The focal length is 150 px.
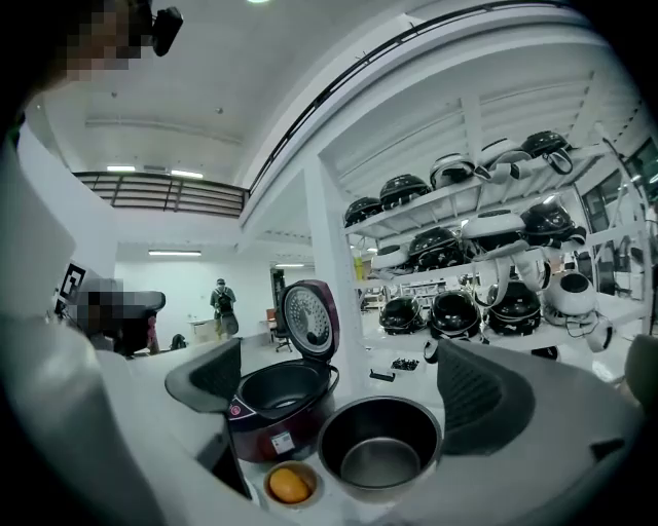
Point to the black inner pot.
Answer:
[380, 448]

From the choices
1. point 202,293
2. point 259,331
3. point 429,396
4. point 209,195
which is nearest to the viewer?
point 429,396

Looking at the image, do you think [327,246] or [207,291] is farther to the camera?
[207,291]

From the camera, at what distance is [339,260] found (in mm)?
1186

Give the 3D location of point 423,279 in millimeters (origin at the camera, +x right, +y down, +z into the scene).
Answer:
(509, 65, 803)

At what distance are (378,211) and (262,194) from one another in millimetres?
1880

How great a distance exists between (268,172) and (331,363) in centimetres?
235.0

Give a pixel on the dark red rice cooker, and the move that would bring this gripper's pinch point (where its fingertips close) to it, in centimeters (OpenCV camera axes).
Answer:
(279, 403), offset (-17.7, 41.3, 31.5)

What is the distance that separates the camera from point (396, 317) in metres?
1.077

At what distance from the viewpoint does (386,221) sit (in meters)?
1.089

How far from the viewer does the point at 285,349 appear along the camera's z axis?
3.557m

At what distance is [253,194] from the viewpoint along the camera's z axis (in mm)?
2296

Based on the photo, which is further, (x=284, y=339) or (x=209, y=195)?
(x=284, y=339)

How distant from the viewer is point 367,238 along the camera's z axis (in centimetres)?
150.9

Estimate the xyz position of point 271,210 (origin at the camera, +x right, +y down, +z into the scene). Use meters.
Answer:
(-0.911, -0.878, 2.173)

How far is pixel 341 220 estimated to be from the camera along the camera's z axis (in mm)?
1241

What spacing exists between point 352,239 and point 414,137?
4.722 ft

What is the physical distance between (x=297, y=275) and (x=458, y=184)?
6607mm

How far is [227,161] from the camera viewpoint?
3.966 meters
